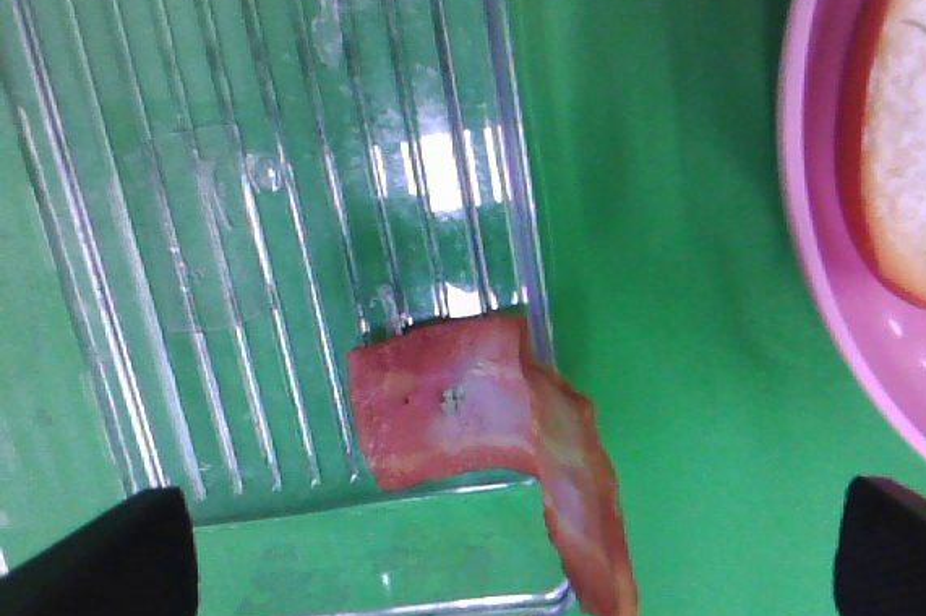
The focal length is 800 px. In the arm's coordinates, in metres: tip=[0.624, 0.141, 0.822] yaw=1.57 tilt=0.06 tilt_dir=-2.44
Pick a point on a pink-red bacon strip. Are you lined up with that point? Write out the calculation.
Pink-red bacon strip: pixel (451, 397)
Where the gripper would land: (523, 347)
Gap right in the picture ≈ -0.018 m
Gap up in the picture ≈ -0.016 m
Picture right, in the arm's axes = (cos(yaw), sin(yaw)) = (cos(1.57), sin(1.57)) = (0.001, 1.000)
Picture up, in the arm's axes = (-sin(yaw), cos(yaw)) = (-1.000, 0.001)
Move = gap right * picture right + gap up * picture up = -0.018 * (0.001, 1.000) + (-0.016) * (-1.000, 0.001) = (0.016, -0.018) m
New position = tip + move = (0.624, 0.141) + (0.016, -0.018) = (0.640, 0.123) m
Length of the move = sqrt(0.016^2 + (-0.018)^2) = 0.024 m
Lined up (within 0.02 m)? 0.024 >= 0.02, so no
